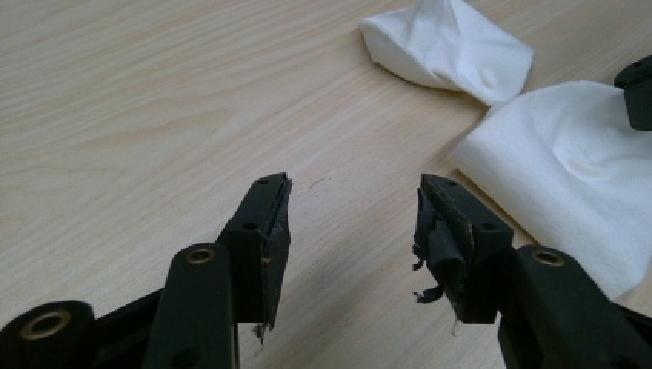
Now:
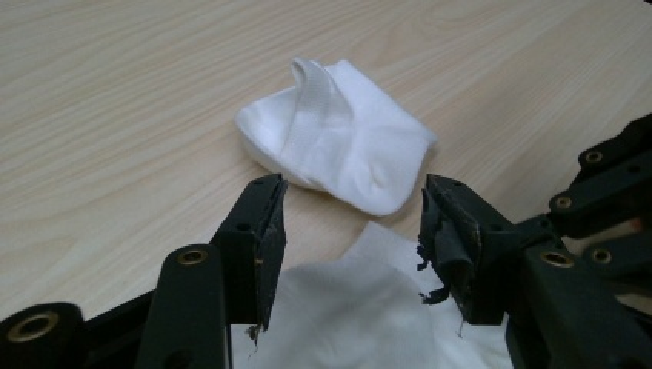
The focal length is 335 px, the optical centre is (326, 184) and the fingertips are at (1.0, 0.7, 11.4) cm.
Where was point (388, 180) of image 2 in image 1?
[497, 81]
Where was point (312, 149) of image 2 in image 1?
[434, 48]
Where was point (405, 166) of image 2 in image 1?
[513, 68]
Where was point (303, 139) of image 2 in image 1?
[424, 41]
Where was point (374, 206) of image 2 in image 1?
[489, 98]
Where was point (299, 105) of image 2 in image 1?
[418, 13]
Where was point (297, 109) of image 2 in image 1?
[416, 18]
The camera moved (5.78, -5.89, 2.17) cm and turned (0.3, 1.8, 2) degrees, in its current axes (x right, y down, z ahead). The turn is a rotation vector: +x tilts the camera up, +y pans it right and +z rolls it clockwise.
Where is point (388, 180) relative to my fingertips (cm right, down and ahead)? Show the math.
Match in image 1: (497, 81)
Lens distortion: small
Without the rotation = (497, 81) rotated by (-0.3, -1.8, -2) degrees = (480, 79)
Shift in y = 79 − 180 = -101 px
Pixels from centre = 79 − 184 = -105 px
Depth = (focal length × move down − pixels from centre × move ahead) ÷ shift = (335 × (-5.89) − (-105) × 2.17) ÷ (-101) = (-1973.15 − (-227.85)) ÷ (-101) = -1745.3 ÷ (-101) = 17.3 cm
Right of the camera = (x − centre x) × depth ÷ focal length = (388 − 326) × 17.3 ÷ 335 = 3.2 cm
Down from the camera = (y − centre y) × depth ÷ focal length = (180 − 184) × 17.3 ÷ 335 = -0.2 cm
Offset = (right, down, depth) − fingertips = (3.2, -0.2, 17.3) − (1.0, 0.7, 11.4) = (2.2, -0.9, 5.9) cm
Is that point where the fingertips would close? no
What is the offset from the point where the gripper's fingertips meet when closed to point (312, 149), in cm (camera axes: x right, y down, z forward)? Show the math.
Match in image 1: (434, 48)
Lens distortion: small
Without the rotation = (434, 48) rotated by (-0.3, -1.8, -2) degrees = (418, 48)
Shift in x = 418 − 312 = 106 px
Pixels from centre = 418 − 326 = 92 px
Depth = (focal length × move right − pixels from centre × move ahead) ÷ shift = (335 × 5.78 − 92 × 2.17) ÷ 106 = (1936.3 − 199.64) ÷ 106 = 1736.66 ÷ 106 = 16.4 cm
Right of the camera = (x − centre x) × depth ÷ focal length = (312 − 326) × 16.4 ÷ 335 = -0.7 cm
Down from the camera = (y − centre y) × depth ÷ focal length = (149 − 184) × 16.4 ÷ 335 = -1.7 cm
Offset = (right, down, depth) − fingertips = (-0.7, -1.7, 16.4) − (1.0, 0.7, 11.4) = (-1.7, -2.4, 5.0) cm
Is that point where the fingertips would close? no
